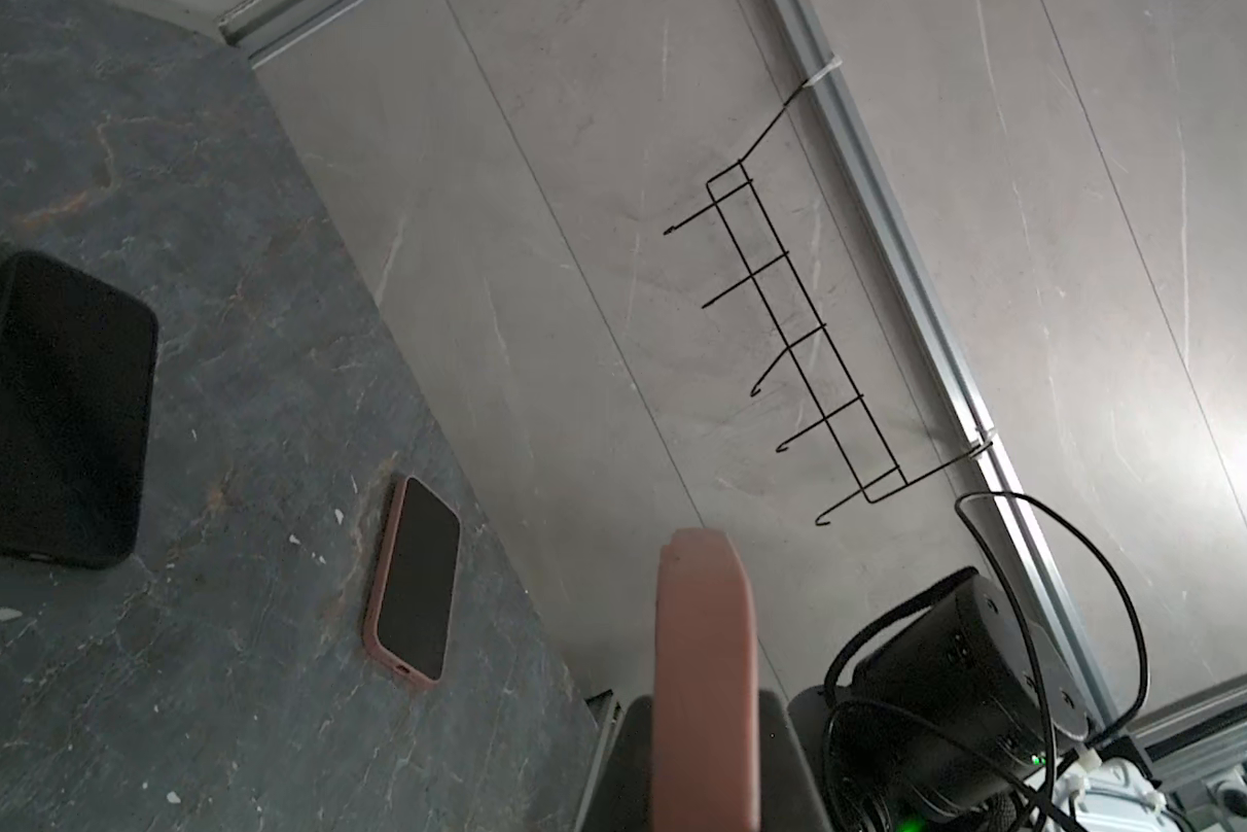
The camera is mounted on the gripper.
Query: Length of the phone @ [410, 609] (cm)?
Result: I'd guess 15.3 centimeters.
